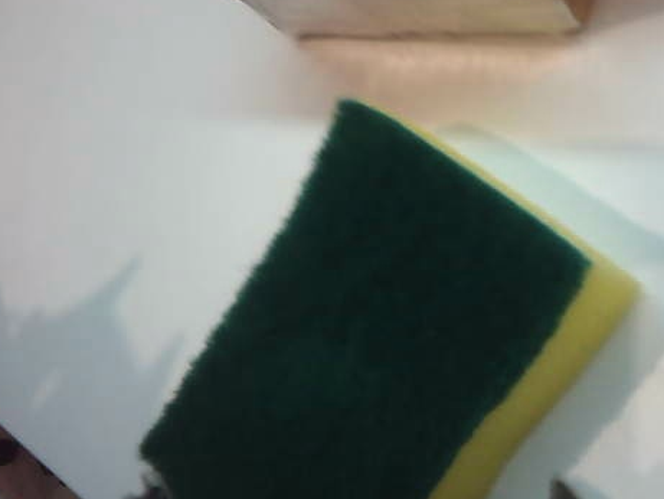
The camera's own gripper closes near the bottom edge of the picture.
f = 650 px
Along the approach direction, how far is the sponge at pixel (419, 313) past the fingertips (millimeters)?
About 35 mm.
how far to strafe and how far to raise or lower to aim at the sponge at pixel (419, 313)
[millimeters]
8 mm right / 5 mm up.
